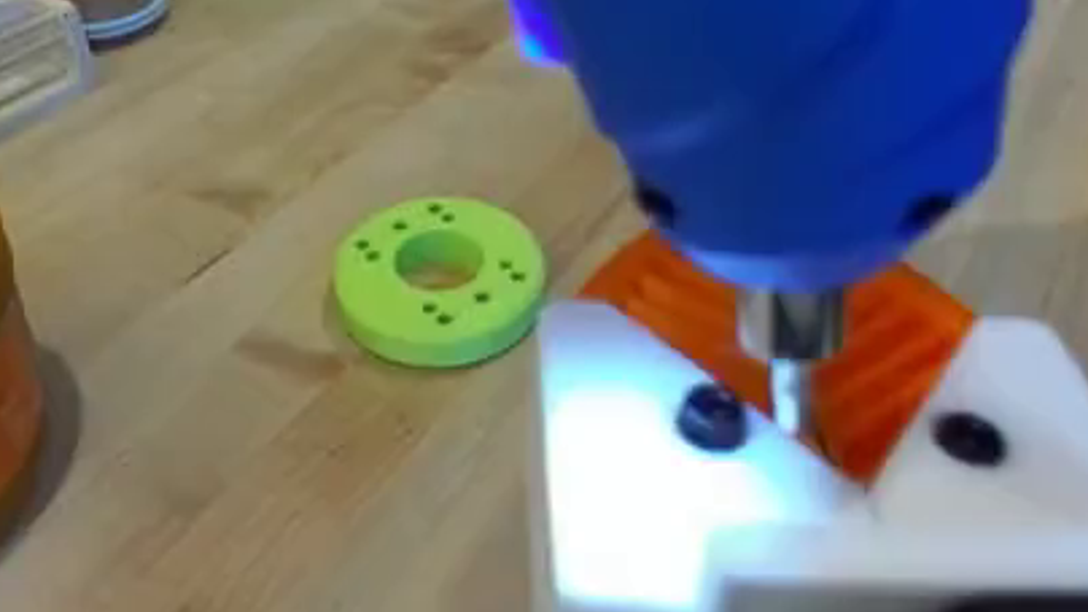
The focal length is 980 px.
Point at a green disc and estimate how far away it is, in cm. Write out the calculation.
Location: (440, 260)
Opposite edges: (335, 283), (542, 283)
Span in pixels = 542 − 335 = 207 px
True span ≈ 8.5 cm
Depth = focal length × true span / span in pixels = 980 × 8.5 / 207 = 40.2 cm
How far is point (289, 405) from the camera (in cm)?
37.3
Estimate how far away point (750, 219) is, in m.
0.12
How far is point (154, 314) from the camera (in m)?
0.41
